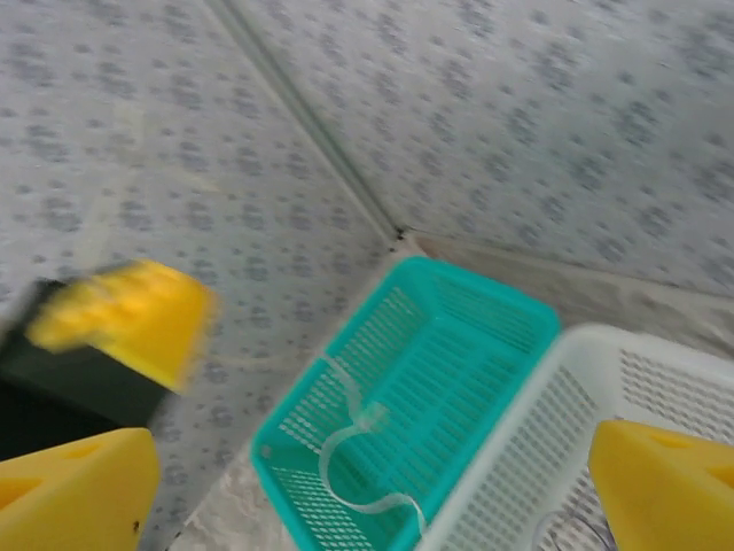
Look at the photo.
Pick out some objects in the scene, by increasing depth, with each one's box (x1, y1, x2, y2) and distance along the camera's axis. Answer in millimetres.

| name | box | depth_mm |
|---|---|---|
| white plastic basket | [417, 325, 734, 551] | 432 |
| teal plastic basket | [251, 257, 560, 551] | 634 |

